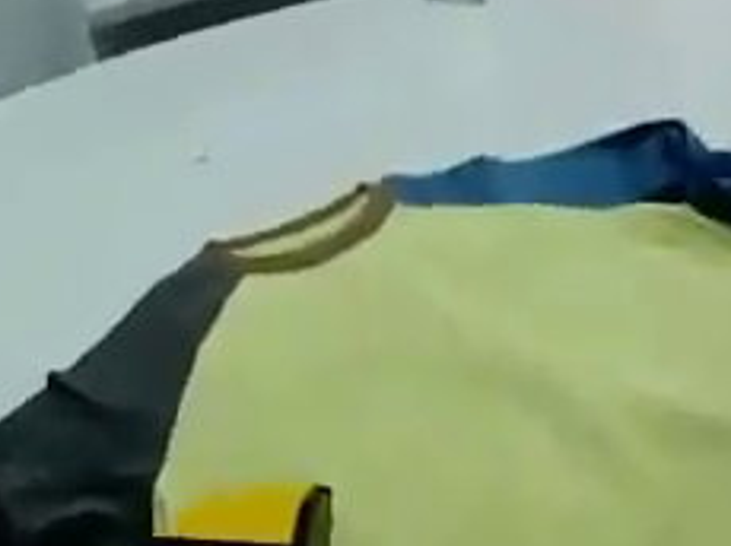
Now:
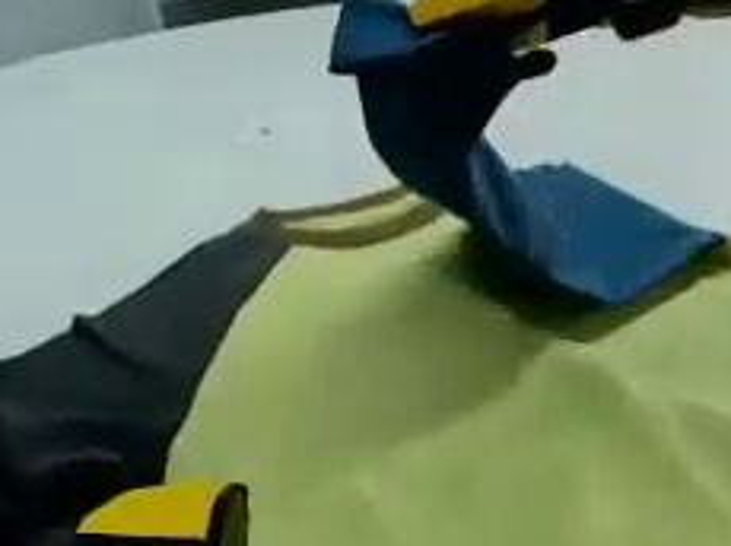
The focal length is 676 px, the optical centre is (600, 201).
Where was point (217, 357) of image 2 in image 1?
[186, 395]
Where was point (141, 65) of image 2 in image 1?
[82, 100]
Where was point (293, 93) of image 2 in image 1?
[230, 114]
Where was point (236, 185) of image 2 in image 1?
[181, 219]
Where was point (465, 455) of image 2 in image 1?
[426, 463]
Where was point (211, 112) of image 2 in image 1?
[152, 144]
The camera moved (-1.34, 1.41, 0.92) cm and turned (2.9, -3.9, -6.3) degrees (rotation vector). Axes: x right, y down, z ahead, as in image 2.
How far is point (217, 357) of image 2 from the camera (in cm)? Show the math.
Same point in image 1: (186, 395)
Lens distortion: too large to triangulate
Depth ≈ 26.3 cm
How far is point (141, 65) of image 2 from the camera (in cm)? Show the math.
Same point in image 1: (82, 100)
Lens distortion: too large to triangulate
Depth ≈ 70.2 cm
